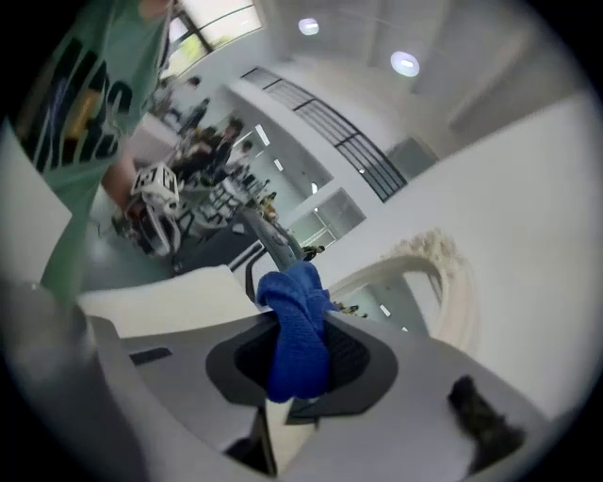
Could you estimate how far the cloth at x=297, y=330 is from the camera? approximately 0.3 feet
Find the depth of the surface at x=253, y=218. approximately 3.8 feet
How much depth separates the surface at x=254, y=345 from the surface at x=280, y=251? approximately 3.4 feet
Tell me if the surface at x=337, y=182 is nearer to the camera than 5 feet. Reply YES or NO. NO
